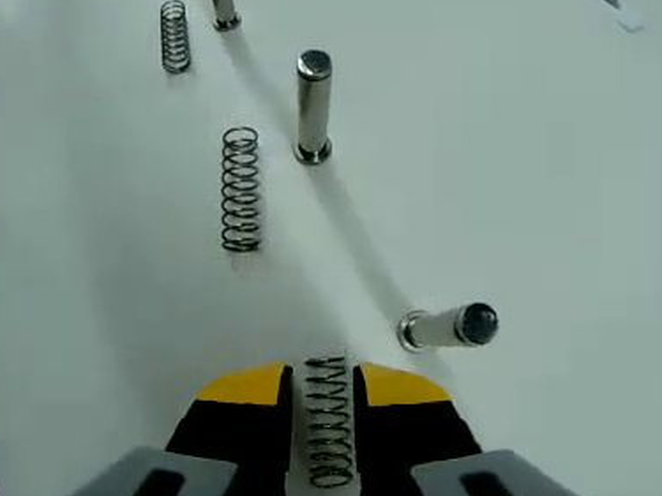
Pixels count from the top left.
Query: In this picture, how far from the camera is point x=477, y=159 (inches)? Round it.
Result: Approx. 6 in
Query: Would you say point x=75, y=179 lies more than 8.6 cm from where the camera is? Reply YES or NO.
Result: YES
